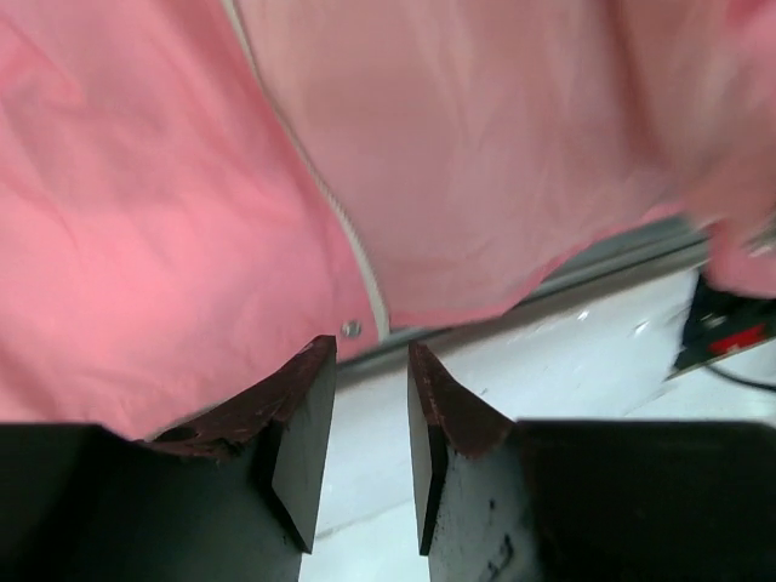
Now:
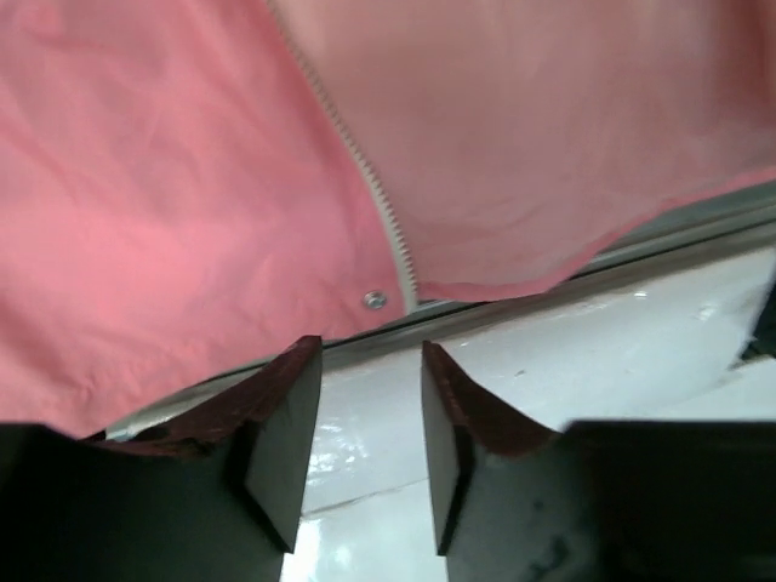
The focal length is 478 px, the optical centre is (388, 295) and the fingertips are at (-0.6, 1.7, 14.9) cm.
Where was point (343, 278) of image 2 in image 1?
[322, 311]
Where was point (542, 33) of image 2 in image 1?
[486, 99]
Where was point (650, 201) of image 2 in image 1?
[583, 233]
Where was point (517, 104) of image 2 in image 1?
[467, 156]
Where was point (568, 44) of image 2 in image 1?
[507, 107]
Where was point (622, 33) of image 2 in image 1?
[550, 98]
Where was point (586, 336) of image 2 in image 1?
[540, 354]
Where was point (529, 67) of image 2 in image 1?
[476, 128]
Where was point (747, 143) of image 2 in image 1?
[656, 184]
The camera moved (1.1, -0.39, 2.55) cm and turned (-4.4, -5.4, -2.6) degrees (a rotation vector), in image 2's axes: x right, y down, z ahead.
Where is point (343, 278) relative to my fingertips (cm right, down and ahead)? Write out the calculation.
In image 1: (322, 311)
Lens distortion: small
Without the rotation = (322, 311) rotated by (4.4, 5.4, 2.6) degrees = (368, 272)
Parallax in x = 368 − 343 = 25 px
Pixels from centre = 368 − 388 = -20 px
Depth = (focal length × move right − pixels from centre × move ahead) ÷ parallax = (478 × 1.1 − (-20) × 2.55) ÷ 25 = (525.8 − (-51)) ÷ 25 = 576.8 ÷ 25 = 23.1 cm
Right of the camera = (x − centre x) × depth ÷ focal length = (343 − 388) × 23.1 ÷ 478 = -2.2 cm
Down from the camera = (y − centre y) × depth ÷ focal length = (278 − 295) × 23.1 ÷ 478 = -0.8 cm
From the fingertips = (right, down, depth) − fingertips = (-2.2, -0.8, 23.1) − (-0.6, 1.7, 14.9) = (-1.6, -2.5, 8.2) cm
Between the fingers? no
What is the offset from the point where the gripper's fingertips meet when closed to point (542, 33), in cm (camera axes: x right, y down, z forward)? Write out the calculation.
In image 1: (486, 99)
Lens distortion: small, but the parallax is too slight for a reliable depth
Depth by eye ≈ 17.8 cm
Right of the camera ≈ 5.8 cm
Down from the camera ≈ -9.9 cm
From the fingertips = (right, down, depth) − fingertips = (5.8, -9.9, 17.8) − (-0.6, 1.7, 14.9) = (6.4, -11.6, 2.9) cm
Between the fingers? no
